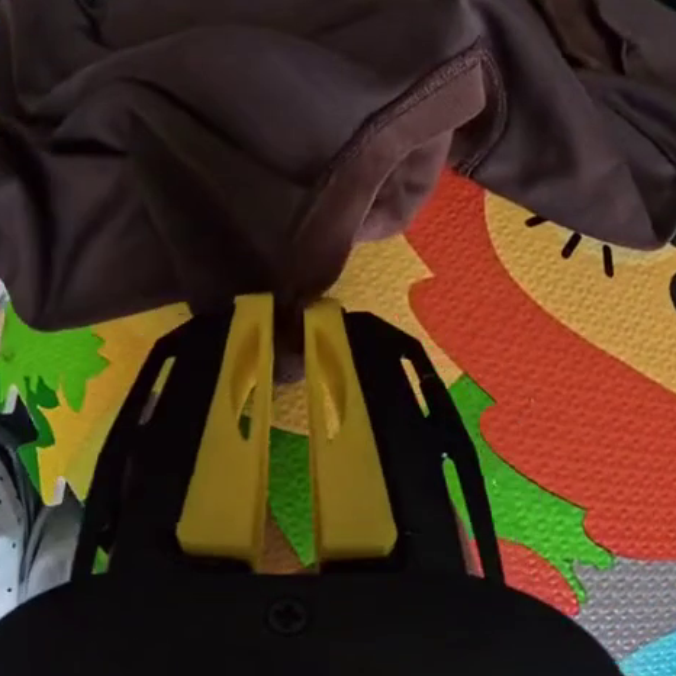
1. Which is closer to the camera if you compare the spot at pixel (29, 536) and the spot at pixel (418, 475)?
The spot at pixel (418, 475).
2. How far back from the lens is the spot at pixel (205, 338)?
Approx. 0.096 m.
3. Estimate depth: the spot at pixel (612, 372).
Approx. 0.177 m.
